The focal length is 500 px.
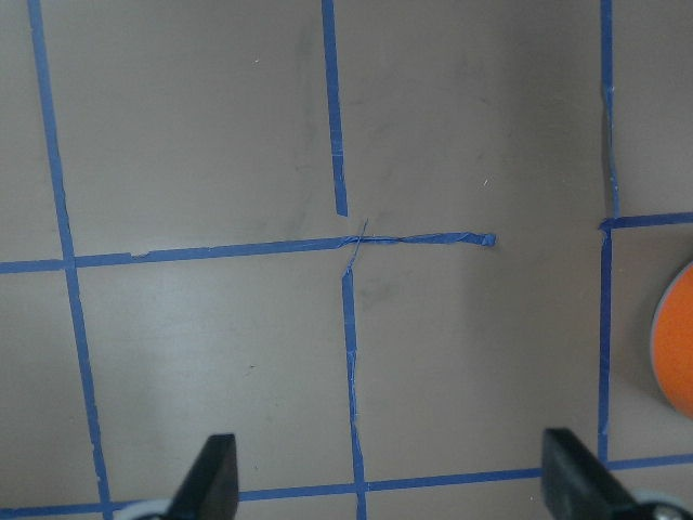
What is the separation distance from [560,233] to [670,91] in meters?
0.154

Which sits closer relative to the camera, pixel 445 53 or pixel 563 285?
pixel 445 53

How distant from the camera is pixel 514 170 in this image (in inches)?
17.47

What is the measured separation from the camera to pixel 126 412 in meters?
0.465

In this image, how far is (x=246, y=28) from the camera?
1.379 ft

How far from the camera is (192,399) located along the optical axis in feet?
1.525

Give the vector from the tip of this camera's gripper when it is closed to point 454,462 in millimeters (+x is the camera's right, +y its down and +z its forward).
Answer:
(89, 134, 320)

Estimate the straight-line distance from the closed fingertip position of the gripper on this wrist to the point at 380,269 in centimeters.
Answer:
29.7

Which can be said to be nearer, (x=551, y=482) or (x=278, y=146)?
(x=551, y=482)

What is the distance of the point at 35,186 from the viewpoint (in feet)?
1.421

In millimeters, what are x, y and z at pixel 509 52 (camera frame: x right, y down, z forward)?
(138, -179, 429)

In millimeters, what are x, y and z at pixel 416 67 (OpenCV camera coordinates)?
(58, -166, 429)

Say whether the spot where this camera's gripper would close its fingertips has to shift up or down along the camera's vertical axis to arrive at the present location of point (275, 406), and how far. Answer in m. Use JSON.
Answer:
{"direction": "down", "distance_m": 0.077}

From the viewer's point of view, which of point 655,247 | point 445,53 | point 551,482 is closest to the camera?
point 551,482

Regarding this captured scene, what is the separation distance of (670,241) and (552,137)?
0.147 meters

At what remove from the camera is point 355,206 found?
44.4 centimetres

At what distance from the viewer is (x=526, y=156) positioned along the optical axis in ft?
1.451

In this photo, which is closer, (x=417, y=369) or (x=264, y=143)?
(x=264, y=143)

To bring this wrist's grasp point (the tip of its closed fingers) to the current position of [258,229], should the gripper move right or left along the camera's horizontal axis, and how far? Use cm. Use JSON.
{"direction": "left", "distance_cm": 9.1}

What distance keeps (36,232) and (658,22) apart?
57.0 centimetres

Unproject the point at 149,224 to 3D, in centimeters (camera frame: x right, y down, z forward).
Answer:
(-17.4, -3.2, 44.1)

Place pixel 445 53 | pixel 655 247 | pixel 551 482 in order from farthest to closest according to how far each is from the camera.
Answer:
pixel 655 247, pixel 445 53, pixel 551 482

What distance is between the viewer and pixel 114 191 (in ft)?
1.430

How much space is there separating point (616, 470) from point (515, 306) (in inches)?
7.78

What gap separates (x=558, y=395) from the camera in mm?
475

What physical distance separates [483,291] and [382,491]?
21.5cm

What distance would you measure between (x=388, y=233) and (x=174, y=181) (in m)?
0.192
